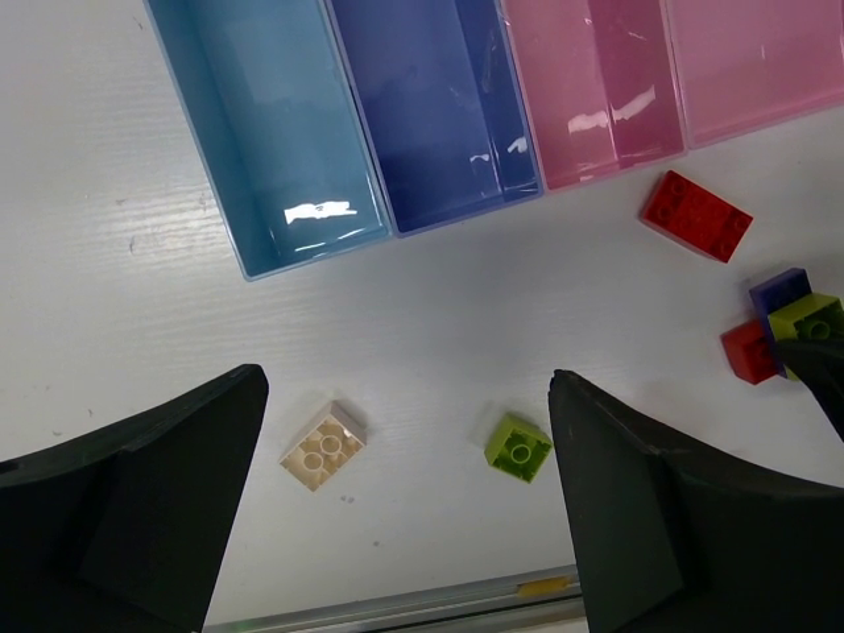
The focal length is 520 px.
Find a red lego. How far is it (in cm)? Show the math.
Position in the image: (683, 211)
Endpoints: (682, 243), (710, 194)
Apparent size = √((710 - 682)² + (243 - 194)²) = 56 px
Actual size ≈ 3.3 cm
Distance = focal length × actual size / apparent size = 520 × 3.3 / 56 = 30.6 cm
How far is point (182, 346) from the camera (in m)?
0.32
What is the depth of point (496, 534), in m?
0.37
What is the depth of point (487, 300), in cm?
33.1
